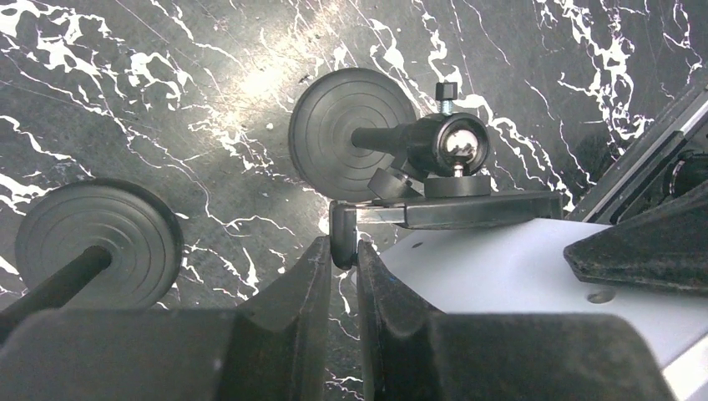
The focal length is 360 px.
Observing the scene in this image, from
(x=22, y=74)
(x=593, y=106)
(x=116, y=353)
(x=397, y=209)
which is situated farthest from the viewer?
(x=593, y=106)

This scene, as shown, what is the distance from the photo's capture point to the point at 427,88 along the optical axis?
325mm

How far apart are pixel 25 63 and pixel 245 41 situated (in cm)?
15.1

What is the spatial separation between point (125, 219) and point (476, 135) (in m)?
0.25

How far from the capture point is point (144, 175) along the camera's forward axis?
28.2 cm

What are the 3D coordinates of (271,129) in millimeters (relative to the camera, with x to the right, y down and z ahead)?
(-62, -61, 299)

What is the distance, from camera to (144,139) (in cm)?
27.7

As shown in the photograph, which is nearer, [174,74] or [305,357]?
[305,357]

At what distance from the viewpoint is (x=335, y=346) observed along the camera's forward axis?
1.161 feet

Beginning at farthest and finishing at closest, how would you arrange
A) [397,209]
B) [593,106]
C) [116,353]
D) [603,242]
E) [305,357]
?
[593,106], [397,209], [603,242], [305,357], [116,353]

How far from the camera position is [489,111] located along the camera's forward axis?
345 mm

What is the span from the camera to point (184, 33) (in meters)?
0.27

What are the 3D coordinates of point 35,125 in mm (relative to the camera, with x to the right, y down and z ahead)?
(-224, -57, 258)

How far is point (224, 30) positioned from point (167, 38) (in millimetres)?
42

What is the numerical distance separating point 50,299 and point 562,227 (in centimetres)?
24.9

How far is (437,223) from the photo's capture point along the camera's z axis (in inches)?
5.30

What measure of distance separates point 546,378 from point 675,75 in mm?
524

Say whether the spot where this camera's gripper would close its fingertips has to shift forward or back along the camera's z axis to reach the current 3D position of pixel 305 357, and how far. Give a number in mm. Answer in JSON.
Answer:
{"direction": "back", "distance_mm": 87}

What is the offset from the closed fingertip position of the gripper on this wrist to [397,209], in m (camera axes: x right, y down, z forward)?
(0.021, -0.016, -0.015)

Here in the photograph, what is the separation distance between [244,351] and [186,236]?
28.9 cm

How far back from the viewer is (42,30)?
24.8cm

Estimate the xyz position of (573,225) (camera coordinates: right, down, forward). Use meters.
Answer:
(0.076, 0.007, 0.120)

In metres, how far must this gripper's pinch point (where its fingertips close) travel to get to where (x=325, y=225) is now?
0.18

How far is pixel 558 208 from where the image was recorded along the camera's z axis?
0.14 meters

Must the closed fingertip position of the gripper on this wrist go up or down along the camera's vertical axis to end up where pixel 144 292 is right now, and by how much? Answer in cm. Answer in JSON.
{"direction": "down", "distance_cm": 5.2}

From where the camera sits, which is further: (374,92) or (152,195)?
(374,92)

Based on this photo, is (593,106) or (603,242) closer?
(603,242)
